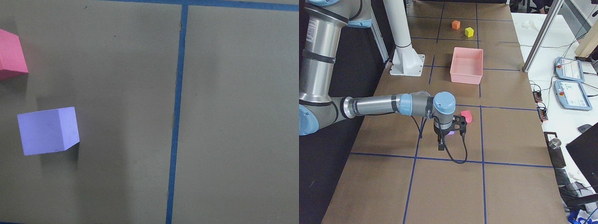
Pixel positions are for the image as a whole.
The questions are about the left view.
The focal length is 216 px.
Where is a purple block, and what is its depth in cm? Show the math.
Position in the image: (46, 130)
Endpoints: (45, 110), (51, 152)
Apparent size = √((51 - 45)² + (152 - 110)²) = 42 px
Actual size ≈ 6.0 cm
Depth = focal length · actual size / apparent size = 216 · 6.0 / 42 = 30.9 cm
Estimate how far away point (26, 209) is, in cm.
37.6
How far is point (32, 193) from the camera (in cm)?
37.4
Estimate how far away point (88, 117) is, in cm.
36.1
